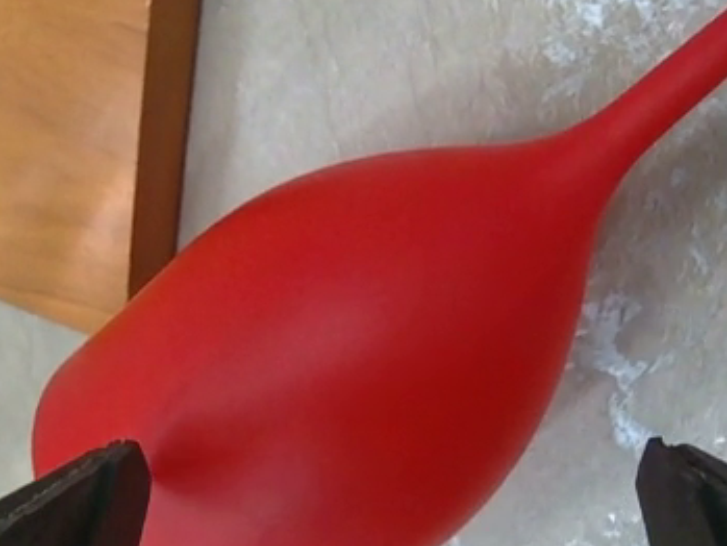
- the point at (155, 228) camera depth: 22.7 centimetres.
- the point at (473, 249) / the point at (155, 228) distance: 10.7 centimetres.
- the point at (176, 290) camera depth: 16.3 centimetres.
